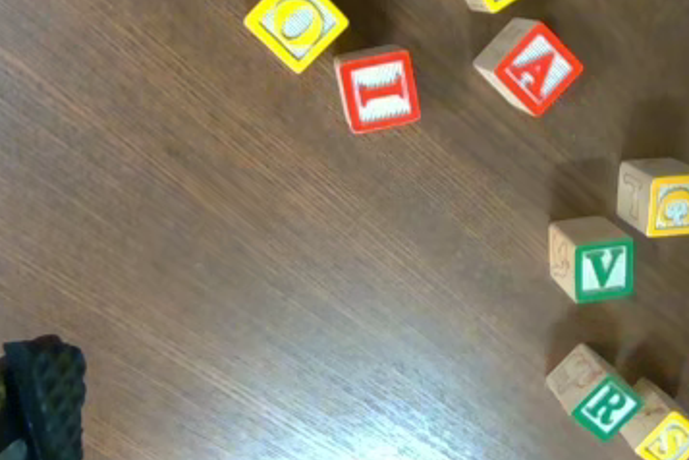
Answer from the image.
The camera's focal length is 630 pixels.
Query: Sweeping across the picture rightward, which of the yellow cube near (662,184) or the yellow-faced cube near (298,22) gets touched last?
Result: the yellow cube
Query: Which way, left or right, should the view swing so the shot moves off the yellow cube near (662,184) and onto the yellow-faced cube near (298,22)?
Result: left
